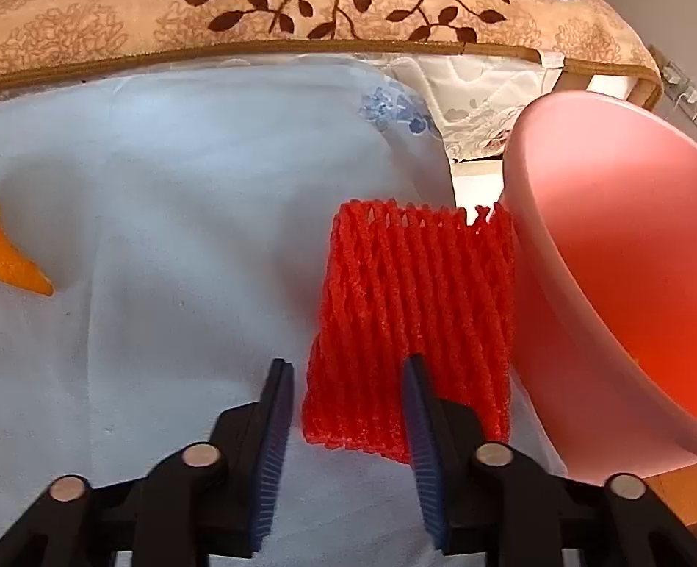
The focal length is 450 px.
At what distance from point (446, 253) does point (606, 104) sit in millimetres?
178

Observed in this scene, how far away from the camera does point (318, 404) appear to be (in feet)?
0.409

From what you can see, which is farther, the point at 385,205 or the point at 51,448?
the point at 385,205

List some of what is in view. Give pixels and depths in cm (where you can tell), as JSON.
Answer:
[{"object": "red foam fruit net", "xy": [412, 314]}, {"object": "pink basin", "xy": [662, 284], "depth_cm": 28.3}, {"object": "pale blue sheet", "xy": [125, 284], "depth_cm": 15.1}, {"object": "orange peel", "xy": [4, 248], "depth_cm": 12.9}]

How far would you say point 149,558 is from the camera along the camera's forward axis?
53 millimetres

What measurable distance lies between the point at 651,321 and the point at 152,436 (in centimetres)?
34.4

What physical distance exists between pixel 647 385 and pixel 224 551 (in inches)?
5.17

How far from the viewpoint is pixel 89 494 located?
0.064 metres

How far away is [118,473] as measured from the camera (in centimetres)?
11.8

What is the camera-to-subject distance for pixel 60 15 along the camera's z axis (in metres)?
0.236

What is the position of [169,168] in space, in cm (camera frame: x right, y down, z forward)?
(-7.7, -4.8, 17.9)

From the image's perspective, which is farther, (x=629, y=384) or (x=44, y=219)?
(x=44, y=219)

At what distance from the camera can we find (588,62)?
39.4cm

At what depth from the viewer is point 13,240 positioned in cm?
14.7

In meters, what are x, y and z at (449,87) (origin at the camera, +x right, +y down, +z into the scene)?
(0.099, -0.188, 0.402)

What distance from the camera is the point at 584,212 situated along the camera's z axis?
0.938ft

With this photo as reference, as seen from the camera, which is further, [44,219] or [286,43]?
[286,43]

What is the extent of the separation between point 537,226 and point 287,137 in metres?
0.113
